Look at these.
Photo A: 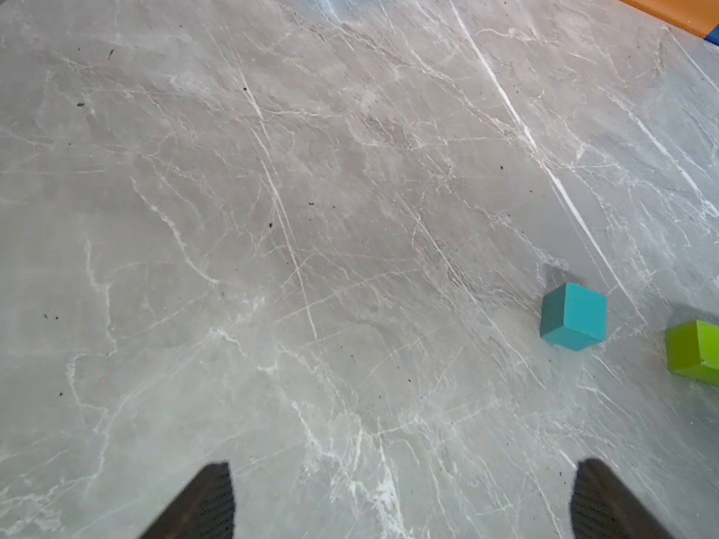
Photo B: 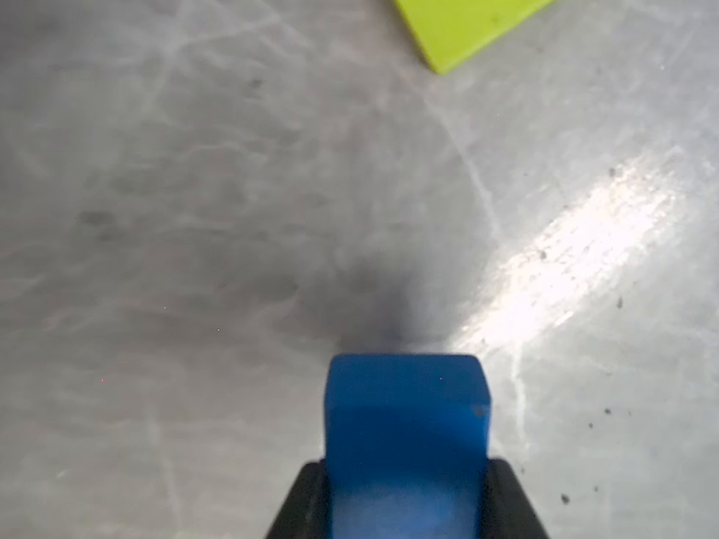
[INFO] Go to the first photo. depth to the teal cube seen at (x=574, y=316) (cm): 31
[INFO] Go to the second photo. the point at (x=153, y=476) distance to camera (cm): 14
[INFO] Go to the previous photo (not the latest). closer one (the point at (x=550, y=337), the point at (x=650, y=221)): point at (x=550, y=337)
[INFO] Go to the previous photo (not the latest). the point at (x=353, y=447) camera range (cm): 29
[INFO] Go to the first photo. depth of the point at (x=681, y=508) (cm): 31
